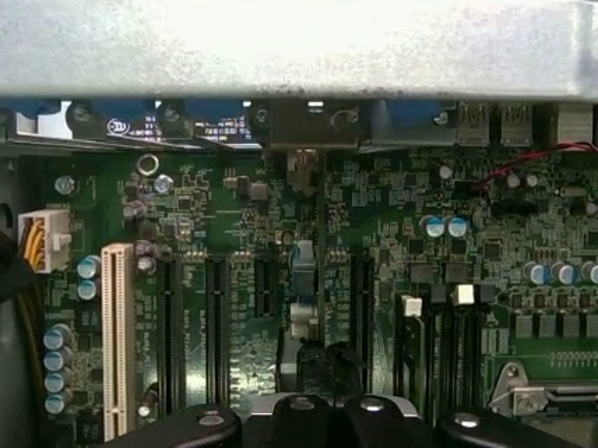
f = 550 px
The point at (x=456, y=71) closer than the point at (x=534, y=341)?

Yep

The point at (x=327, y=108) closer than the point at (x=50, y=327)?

Yep

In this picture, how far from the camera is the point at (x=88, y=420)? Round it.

~24 cm

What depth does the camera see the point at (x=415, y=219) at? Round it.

~24 cm

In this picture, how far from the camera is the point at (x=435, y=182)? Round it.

~24 cm

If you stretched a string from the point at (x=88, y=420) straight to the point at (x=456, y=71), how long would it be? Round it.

~22 cm

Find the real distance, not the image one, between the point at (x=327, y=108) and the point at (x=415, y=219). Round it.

~13 cm

